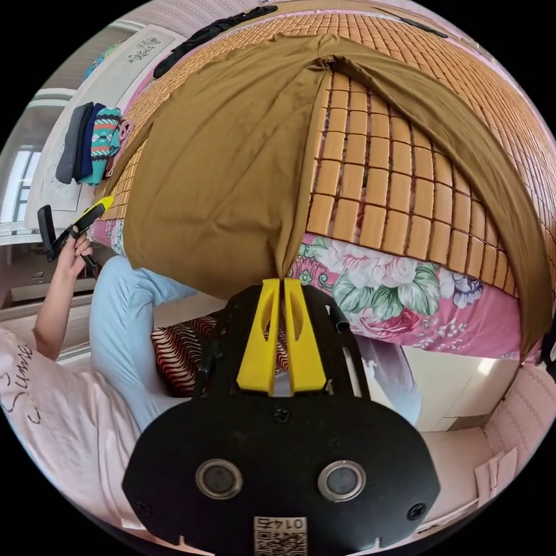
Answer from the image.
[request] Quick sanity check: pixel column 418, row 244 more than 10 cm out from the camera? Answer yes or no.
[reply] yes
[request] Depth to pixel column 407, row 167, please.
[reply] approximately 14.6 cm
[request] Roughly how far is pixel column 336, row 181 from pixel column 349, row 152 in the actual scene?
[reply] approximately 4.7 cm
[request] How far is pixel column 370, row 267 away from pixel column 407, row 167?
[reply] approximately 13.7 cm
